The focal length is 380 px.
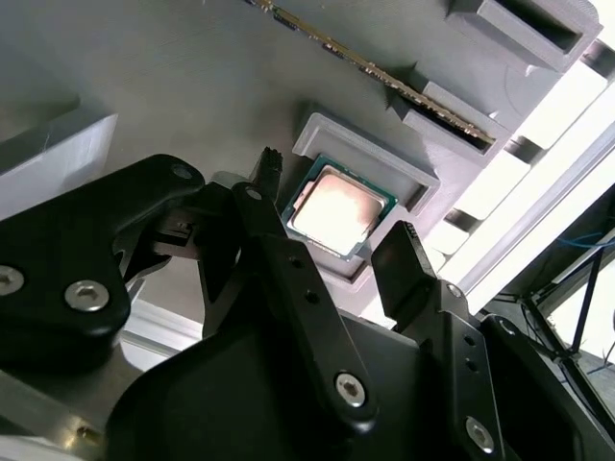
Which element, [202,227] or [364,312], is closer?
[202,227]

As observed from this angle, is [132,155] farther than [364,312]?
No

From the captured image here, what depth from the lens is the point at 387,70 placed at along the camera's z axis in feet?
0.45

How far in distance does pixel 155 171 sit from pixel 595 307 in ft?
4.60

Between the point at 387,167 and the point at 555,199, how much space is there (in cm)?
8.6

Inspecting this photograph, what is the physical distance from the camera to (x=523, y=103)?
0.14 meters

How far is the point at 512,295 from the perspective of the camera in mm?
1132

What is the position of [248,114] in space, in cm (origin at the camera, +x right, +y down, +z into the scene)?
(-2.3, -4.4, 14.9)

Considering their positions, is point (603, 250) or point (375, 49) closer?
point (375, 49)

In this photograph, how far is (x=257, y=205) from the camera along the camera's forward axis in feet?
0.37

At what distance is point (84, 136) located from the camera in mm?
138

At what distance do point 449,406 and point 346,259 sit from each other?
10.1cm

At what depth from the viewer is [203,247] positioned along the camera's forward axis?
0.11m

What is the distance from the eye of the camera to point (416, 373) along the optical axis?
8.4 cm

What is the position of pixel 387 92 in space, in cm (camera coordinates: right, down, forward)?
(3.1, -5.1, 14.3)

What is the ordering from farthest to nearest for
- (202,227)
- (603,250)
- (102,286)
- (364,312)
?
(603,250), (364,312), (202,227), (102,286)

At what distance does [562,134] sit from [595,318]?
4.304 ft

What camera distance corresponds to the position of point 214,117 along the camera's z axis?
150 millimetres

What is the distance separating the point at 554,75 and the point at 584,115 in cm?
2.8

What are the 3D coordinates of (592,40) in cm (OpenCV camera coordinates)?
(8.3, -5.4, 10.9)

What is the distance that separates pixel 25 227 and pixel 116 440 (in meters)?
0.04

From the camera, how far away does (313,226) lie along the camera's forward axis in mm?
158

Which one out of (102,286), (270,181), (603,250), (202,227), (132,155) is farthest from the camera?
(603,250)
